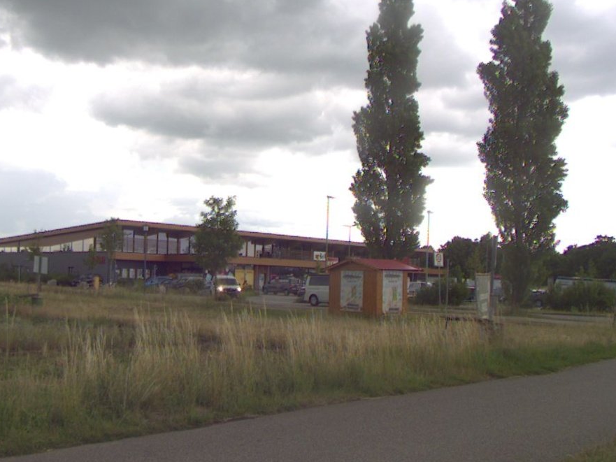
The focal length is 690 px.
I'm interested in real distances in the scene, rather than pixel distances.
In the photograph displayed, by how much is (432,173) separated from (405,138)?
2385mm

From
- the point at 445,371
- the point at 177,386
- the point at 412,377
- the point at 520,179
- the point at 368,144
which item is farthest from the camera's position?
the point at 368,144

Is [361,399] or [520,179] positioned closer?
[361,399]

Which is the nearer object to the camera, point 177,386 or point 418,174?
point 177,386

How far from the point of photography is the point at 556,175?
33060 millimetres

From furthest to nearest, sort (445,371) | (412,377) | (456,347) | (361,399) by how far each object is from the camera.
(456,347), (445,371), (412,377), (361,399)

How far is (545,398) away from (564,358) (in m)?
5.27

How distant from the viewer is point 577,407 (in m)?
8.73

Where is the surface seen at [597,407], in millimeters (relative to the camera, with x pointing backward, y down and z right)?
(-8828, 2016, 3332)

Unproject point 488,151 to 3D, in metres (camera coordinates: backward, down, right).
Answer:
(-33.92, -3.40, 7.93)

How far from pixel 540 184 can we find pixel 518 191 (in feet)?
3.12

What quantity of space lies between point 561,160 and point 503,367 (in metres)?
22.8

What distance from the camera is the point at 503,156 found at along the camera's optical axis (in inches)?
1308

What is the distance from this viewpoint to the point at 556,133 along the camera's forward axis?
108 ft

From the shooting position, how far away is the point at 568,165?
110 feet

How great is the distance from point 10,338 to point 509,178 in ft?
79.0

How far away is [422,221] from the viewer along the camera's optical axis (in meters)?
38.9

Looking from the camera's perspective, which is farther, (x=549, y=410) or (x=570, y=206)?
(x=570, y=206)

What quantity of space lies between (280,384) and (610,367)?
7.09m

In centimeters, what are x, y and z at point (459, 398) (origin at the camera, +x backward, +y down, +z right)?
(-925, 206, 189)

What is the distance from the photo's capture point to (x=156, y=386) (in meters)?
7.38

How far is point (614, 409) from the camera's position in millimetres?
8703

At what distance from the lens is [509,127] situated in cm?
3299
